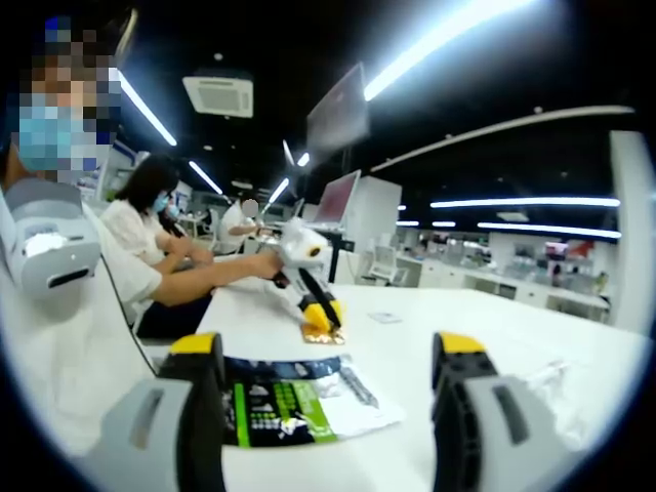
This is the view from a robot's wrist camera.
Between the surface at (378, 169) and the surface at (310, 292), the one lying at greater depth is the surface at (378, 169).
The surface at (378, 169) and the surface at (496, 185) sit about 270 cm from each other.
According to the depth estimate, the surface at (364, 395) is 16 cm from the camera.
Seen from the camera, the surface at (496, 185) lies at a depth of 338 cm.
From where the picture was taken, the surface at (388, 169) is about 434 cm away.
